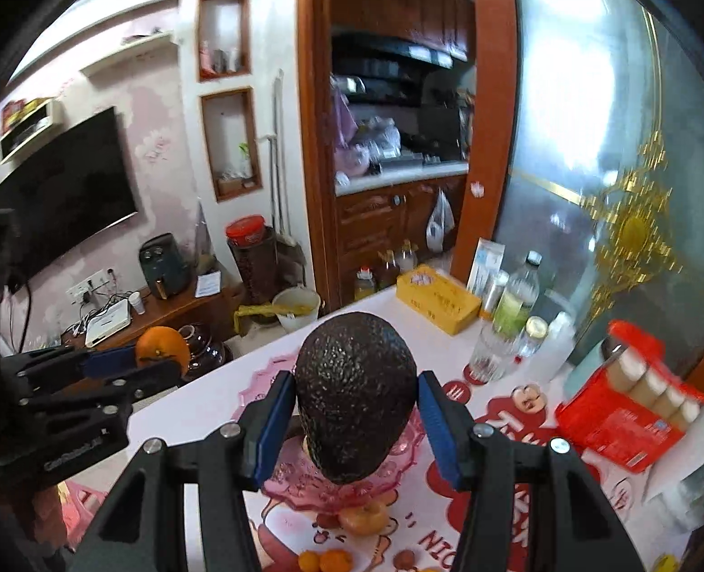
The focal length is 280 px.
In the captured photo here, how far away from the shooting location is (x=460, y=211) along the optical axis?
199.3 cm

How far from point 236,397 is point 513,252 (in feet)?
2.160

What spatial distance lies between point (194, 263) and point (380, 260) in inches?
44.80

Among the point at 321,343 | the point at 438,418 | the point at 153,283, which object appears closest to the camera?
the point at 438,418

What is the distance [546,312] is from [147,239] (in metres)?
1.790

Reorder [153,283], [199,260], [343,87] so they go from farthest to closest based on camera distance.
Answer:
[199,260] > [153,283] > [343,87]

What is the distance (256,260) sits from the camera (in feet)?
4.385

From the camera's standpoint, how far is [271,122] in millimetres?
1157

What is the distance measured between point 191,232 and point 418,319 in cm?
140.8

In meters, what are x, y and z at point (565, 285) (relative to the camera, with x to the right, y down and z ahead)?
(0.462, -0.010, 0.470)

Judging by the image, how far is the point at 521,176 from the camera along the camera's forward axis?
1.571ft

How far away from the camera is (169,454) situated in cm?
6.3

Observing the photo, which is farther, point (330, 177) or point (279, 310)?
point (279, 310)

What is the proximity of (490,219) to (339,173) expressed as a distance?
2.824 feet

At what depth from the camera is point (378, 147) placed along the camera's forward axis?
1414 millimetres

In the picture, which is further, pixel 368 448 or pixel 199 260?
pixel 199 260

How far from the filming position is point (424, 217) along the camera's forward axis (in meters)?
1.782

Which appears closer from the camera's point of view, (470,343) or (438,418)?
(438,418)

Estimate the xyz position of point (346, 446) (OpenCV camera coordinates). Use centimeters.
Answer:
(-0.2, 6.6, 10.0)

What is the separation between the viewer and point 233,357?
4.586 feet

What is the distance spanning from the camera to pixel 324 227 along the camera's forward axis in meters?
1.265

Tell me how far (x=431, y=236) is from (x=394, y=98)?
1.112 m

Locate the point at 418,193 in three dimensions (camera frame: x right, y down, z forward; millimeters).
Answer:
(414, -584, 1635)
